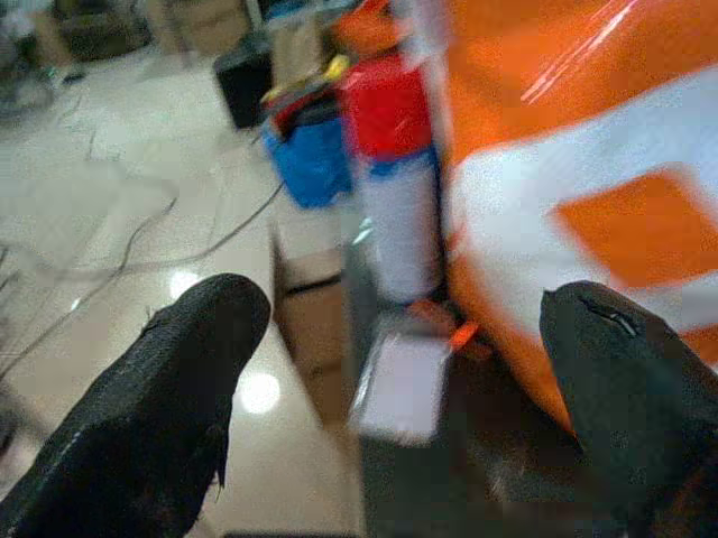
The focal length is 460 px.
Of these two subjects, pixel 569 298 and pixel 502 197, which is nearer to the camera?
pixel 569 298

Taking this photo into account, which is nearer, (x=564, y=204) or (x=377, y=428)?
(x=564, y=204)

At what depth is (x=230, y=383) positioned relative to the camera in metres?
0.08

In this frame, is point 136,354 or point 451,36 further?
point 451,36

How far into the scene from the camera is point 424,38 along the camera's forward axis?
22.2 cm

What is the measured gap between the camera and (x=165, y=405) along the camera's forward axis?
0.211 ft

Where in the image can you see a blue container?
[305,156]

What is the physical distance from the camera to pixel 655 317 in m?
0.08

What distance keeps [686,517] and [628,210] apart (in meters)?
0.16

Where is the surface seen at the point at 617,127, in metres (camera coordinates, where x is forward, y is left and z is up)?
(0.175, -0.098, 0.055)

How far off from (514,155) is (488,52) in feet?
0.15

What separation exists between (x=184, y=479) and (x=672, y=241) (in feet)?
0.66

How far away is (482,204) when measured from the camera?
236 millimetres

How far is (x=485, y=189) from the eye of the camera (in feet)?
0.76

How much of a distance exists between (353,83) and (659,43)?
0.600 feet

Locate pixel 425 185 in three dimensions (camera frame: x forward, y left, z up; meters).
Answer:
(0.332, -0.045, 0.061)

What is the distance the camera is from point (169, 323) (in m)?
0.07

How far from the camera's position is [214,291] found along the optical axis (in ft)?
0.28
